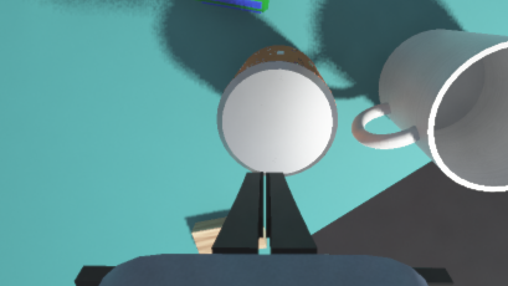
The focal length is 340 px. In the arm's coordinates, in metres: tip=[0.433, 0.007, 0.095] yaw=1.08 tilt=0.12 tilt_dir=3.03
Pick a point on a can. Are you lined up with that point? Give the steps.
Can: pixel (277, 112)
Going straight down, the gripper lands at: (269, 133)
Gap right in the picture: about 0.004 m
Gap up in the picture: about 0.014 m
Picture right, in the arm's axes = (cos(yaw), sin(yaw)) = (cos(1.08), sin(1.08)) = (0.471, 0.882)
Picture up, in the arm's axes = (-sin(yaw), cos(yaw)) = (-0.882, 0.471)
Move = gap right * picture right + gap up * picture up = 0.004 * (0.471, 0.882) + 0.014 * (-0.882, 0.471) = (-0.010, 0.010) m
Target = tip + move = (0.433, 0.007) + (-0.010, 0.010) = (0.423, 0.017) m
Distance to move = sqrt((-0.010)^2 + 0.010^2) = 0.014 m
Lined up (within 0.02 m)? 0.014 < 0.02, so yes
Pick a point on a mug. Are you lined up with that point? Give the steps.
Mug: pixel (486, 107)
Going straight down, the gripper lands at: (269, 133)
Gap right in the picture: about 0.179 m
Gap up in the picture: about -0.004 m
Picture right, in the arm's axes = (cos(yaw), sin(yaw)) = (cos(1.08), sin(1.08)) = (0.471, 0.882)
Picture up, in the arm's axes = (-sin(yaw), cos(yaw)) = (-0.882, 0.471)
Move = gap right * picture right + gap up * picture up = 0.179 * (0.471, 0.882) + (-0.004) * (-0.882, 0.471) = (0.088, 0.156) m
Target = tip + move = (0.433, 0.007) + (0.088, 0.156) = (0.521, 0.163) m
Distance to move = sqrt(0.088^2 + 0.156^2) = 0.179 m
Lined up (within 0.02 m)? 0.179 >= 0.02, so no
